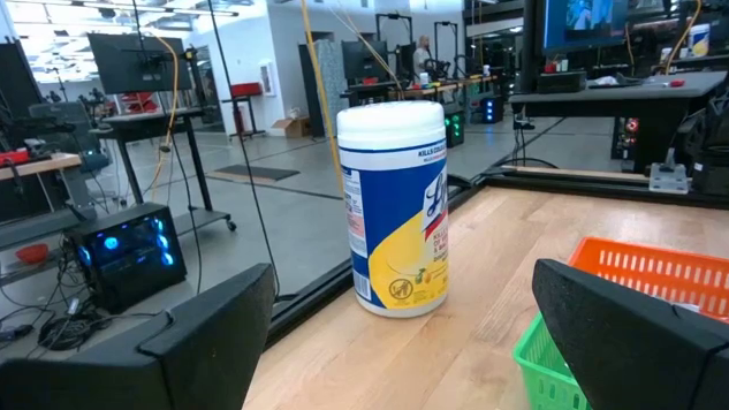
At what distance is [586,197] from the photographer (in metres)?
0.66

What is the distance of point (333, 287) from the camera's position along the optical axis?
0.44 metres

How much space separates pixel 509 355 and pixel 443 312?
83 millimetres

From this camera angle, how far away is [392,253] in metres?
0.35

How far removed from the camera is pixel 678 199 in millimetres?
593

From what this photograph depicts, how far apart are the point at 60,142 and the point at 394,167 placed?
6.335 ft

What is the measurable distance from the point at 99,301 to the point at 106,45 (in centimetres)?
119.7

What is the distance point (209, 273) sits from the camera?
198.4 centimetres

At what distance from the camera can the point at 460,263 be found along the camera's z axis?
19.23 inches

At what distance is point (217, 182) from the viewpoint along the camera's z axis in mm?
3789

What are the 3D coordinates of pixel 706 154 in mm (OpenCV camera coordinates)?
(527, -77, 566)

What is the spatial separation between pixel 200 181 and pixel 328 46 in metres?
2.14

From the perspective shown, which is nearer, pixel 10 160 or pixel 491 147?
pixel 10 160

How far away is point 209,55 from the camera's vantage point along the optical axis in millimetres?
4742

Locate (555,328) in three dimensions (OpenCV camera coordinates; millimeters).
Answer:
(49, 32, 95)

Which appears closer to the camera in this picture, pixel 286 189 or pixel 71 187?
pixel 71 187

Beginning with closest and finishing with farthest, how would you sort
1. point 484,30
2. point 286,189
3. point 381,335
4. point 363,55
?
point 381,335 < point 286,189 < point 363,55 < point 484,30

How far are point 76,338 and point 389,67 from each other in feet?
12.68

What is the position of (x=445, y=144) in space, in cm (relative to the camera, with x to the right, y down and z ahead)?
(7.4, -5.6, 34.4)

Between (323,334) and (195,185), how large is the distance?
312.2cm

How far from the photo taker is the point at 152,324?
69 millimetres

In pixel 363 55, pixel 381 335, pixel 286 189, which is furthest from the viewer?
pixel 363 55
